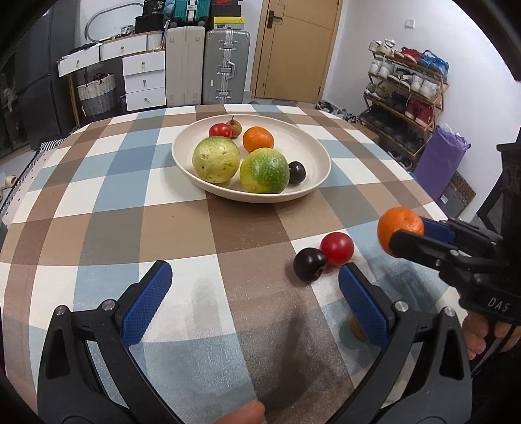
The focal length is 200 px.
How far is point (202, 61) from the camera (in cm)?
121.5
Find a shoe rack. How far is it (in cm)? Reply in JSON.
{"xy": [407, 88], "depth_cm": 91.6}
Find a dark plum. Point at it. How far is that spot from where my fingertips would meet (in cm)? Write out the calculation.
Where the fingertips would meet: at (254, 256), depth: about 13.1 cm
Dark plum: at (308, 264), depth: about 13.8 cm
Ahead = object depth - fingertip depth = 13.8 - 13.1 = 0.7 cm
Right of the fingertips: about 3.9 cm
Down from the fingertips: about 0.9 cm
Total distance = sqrt(ahead^2 + right^2 + down^2) = sqrt(0.7^2 + 3.9^2 + 0.9^2) = 4.1 cm
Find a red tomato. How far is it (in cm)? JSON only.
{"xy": [337, 249], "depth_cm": 14.4}
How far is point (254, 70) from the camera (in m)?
1.799
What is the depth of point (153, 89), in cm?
125.2
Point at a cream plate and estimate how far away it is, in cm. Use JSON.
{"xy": [313, 143], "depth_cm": 27.4}
